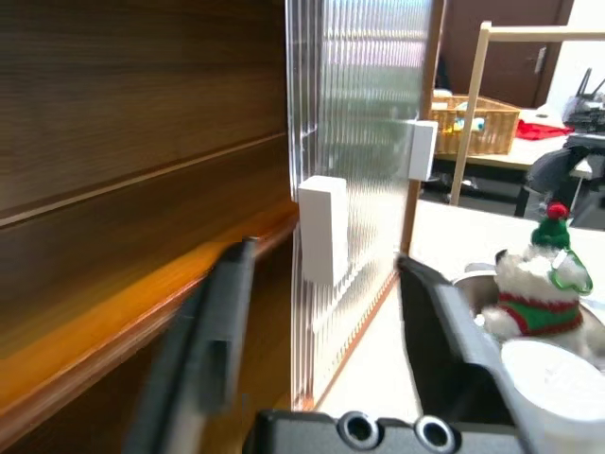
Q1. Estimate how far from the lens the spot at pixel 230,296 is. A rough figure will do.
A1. around 8 cm

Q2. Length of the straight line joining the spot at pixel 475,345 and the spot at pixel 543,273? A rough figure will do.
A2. around 31 cm

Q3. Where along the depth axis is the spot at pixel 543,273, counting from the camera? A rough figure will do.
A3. around 33 cm

